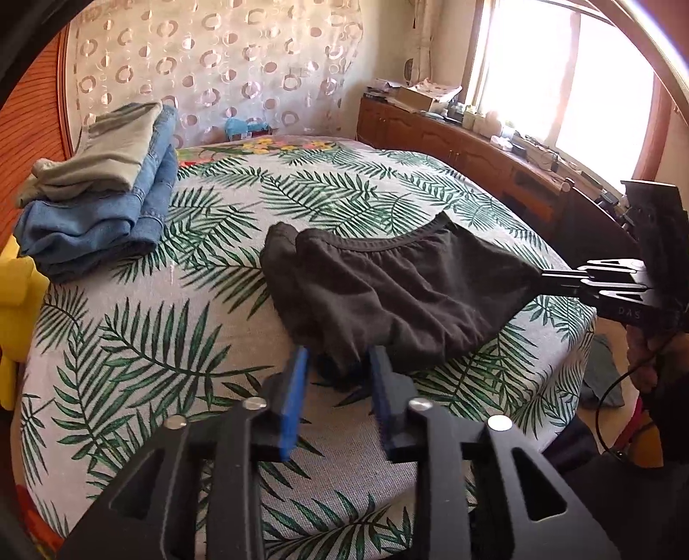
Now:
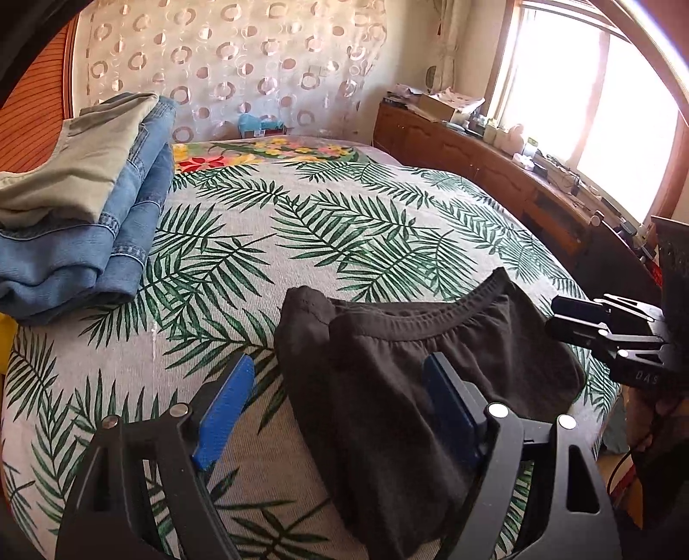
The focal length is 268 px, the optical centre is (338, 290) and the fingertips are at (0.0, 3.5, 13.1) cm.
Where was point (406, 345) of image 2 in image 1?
[352, 252]
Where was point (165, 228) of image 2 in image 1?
[176, 204]
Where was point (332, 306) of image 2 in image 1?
[299, 231]
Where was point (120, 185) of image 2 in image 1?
[143, 169]
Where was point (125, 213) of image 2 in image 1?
[148, 189]
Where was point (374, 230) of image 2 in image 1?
[340, 195]
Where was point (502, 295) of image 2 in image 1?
[442, 229]
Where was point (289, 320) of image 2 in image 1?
[269, 243]
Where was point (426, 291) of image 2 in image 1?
[380, 232]
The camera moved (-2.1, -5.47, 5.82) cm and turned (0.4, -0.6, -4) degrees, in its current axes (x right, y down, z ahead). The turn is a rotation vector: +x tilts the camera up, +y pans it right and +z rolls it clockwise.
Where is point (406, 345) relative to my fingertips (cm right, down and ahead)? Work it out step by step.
Match in image 1: (352, 252)
Lens distortion: small
Corrected for the turn = (352, 252) rotated by (-0.4, 0.6, 4) degrees = (357, 255)
Shift in y = 255 - 345 = -90 px
Pixels from centre = 255 - 290 = -35 px
Depth = (focal length × move down - pixels from centre × move ahead) / shift = (268 × (-5.47) - (-35) × 5.82) / (-90) = (-1465.96 - (-203.7)) / (-90) = -1262.26 / (-90) = 14.0 cm
Right of the camera ≈ 3.7 cm
Down from the camera ≈ 3.0 cm
Offset = (right, down, depth) - fingertips = (3.7, 3.0, 14.0) - (0.0, 3.5, 13.1) = (3.7, -0.5, 0.9) cm
If I closed now, would that point be between the fingertips? maybe
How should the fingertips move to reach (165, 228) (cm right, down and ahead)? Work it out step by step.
Match in image 1: (176, 204)
Lens distortion: too large to triangulate
Depth ≈ 20.7 cm
Right of the camera ≈ -16.1 cm
Down from the camera ≈ -5.8 cm
Offset = (right, down, depth) - fingertips = (-16.1, -5.8, 20.7) - (0.0, 3.5, 13.1) = (-16.1, -9.3, 7.6) cm
If I closed now, would that point be between the fingertips? no
